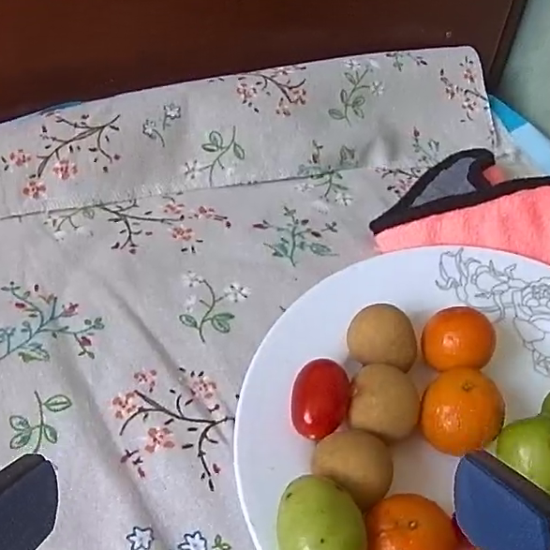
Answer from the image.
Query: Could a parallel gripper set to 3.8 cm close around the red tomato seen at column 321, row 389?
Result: yes
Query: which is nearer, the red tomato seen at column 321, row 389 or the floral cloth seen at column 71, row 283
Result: red tomato
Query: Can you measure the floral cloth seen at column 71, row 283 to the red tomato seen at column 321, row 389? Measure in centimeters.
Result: 12.8
